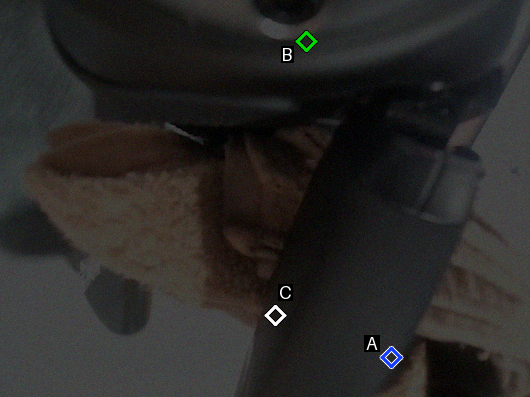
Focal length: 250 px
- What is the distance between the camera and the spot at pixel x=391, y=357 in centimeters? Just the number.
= 6.8
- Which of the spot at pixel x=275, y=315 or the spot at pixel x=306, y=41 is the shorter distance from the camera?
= spot at pixel x=306, y=41
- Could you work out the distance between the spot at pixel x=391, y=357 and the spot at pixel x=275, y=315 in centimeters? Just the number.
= 3.3
